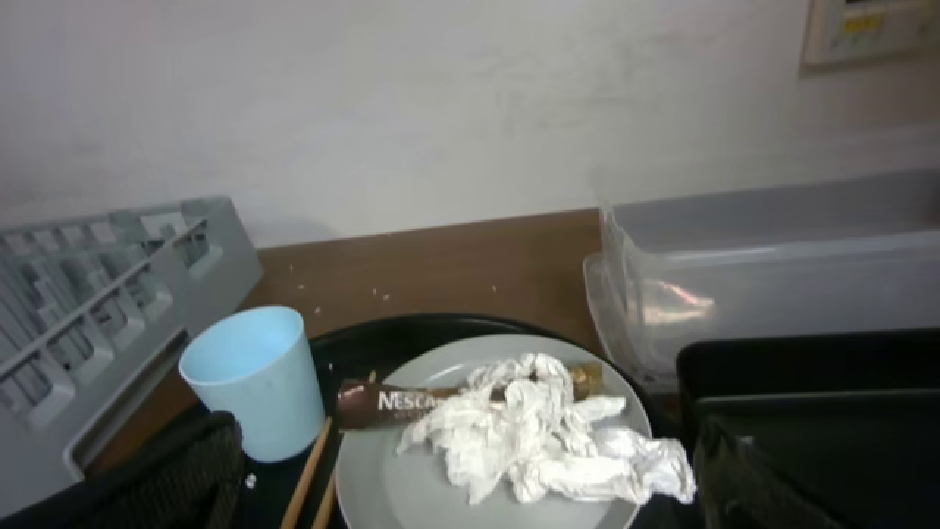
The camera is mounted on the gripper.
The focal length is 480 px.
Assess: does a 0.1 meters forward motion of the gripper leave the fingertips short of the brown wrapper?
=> Yep.
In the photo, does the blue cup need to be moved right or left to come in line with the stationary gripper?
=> Right.
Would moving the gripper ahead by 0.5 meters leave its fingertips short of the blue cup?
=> Nope.
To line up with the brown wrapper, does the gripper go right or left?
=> Left.
